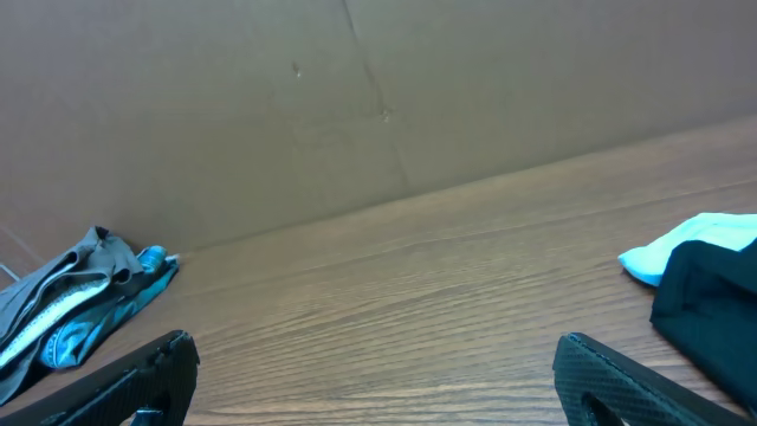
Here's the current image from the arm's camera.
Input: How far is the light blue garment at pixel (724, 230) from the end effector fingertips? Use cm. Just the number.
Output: 38.0
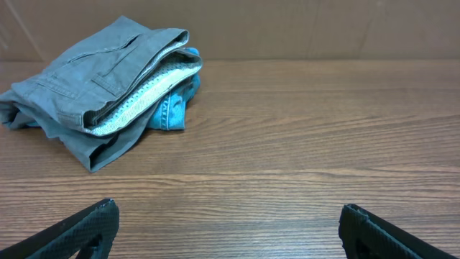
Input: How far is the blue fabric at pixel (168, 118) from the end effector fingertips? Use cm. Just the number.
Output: 28.8
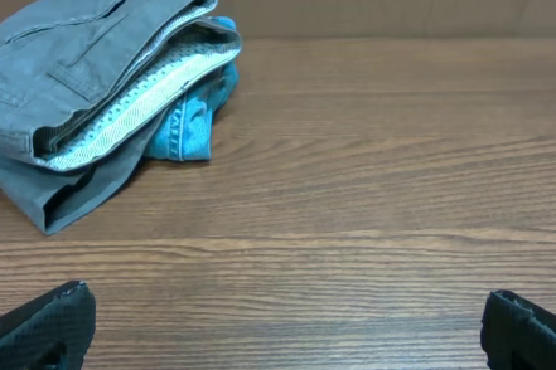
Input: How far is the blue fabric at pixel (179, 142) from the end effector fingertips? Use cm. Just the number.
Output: 28.7
